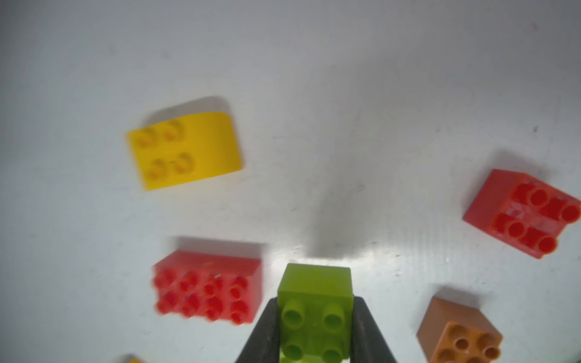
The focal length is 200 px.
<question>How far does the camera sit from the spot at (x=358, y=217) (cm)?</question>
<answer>Around 12.6 cm.</answer>
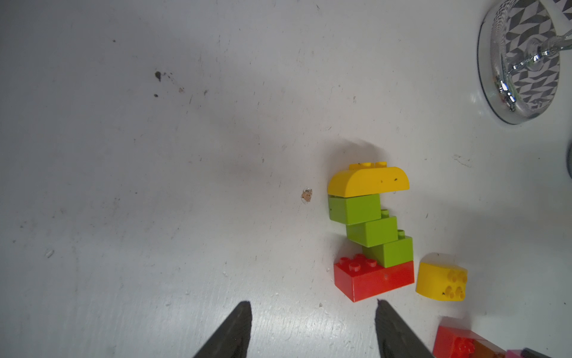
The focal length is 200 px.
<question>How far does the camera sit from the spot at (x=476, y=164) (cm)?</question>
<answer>Around 25.8 cm.</answer>
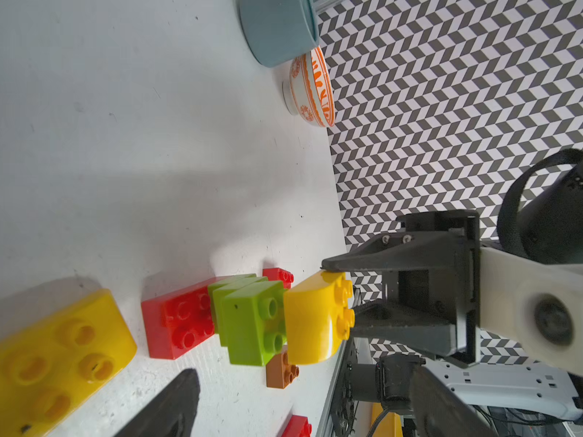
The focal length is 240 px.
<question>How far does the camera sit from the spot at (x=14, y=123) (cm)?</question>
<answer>Around 10.4 cm.</answer>
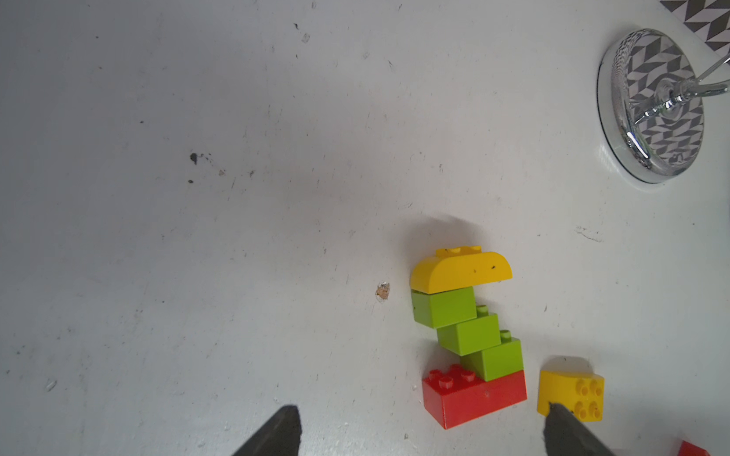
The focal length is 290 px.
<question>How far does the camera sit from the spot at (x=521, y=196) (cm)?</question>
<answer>Around 24.4 cm.</answer>
